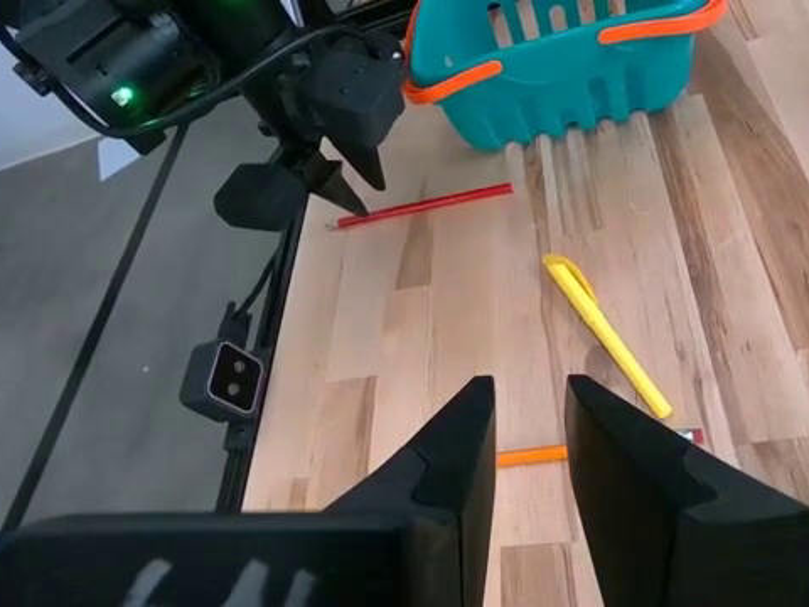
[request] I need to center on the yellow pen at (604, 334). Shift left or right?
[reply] From what I can see, right.
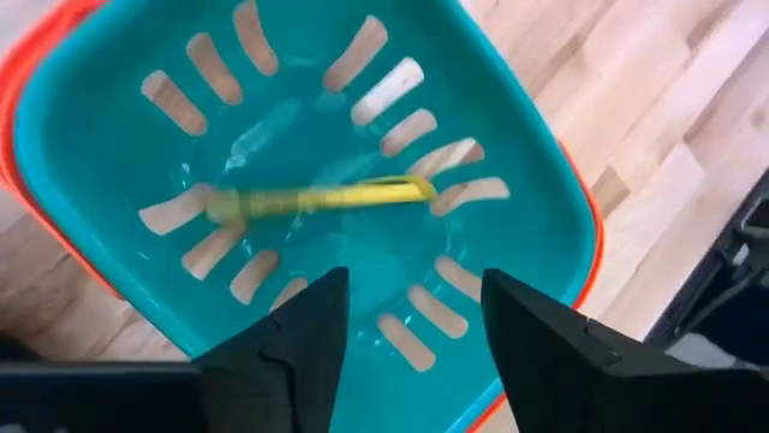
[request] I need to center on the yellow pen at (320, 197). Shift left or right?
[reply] From what I can see, left.
